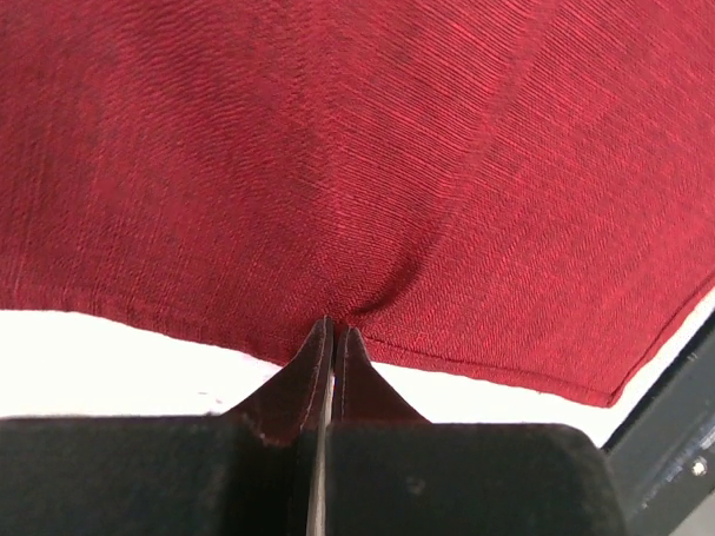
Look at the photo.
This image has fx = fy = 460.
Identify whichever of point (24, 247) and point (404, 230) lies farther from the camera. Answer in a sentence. The more distant is point (404, 230).
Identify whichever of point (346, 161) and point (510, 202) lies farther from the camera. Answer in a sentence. The more distant is point (510, 202).
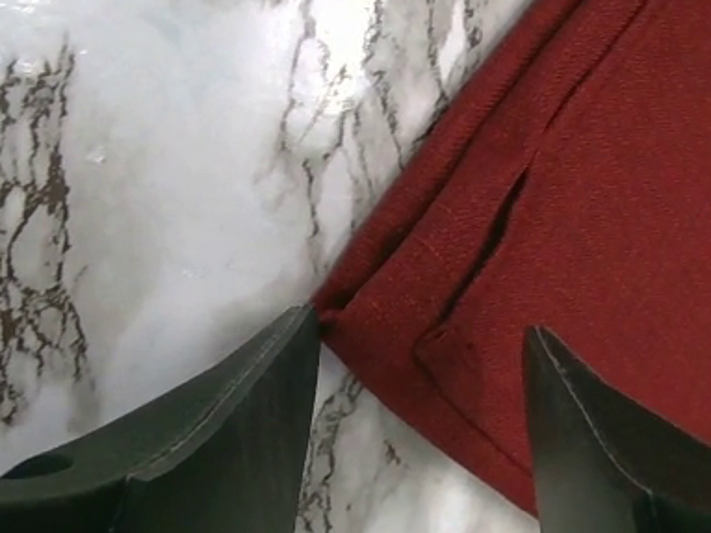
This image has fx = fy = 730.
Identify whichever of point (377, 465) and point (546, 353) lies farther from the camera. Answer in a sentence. The more distant is point (377, 465).
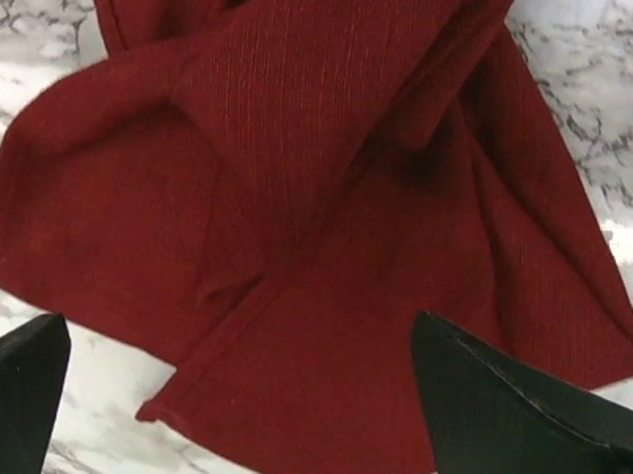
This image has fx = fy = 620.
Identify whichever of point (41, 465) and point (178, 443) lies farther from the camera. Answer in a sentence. The more distant is point (178, 443).
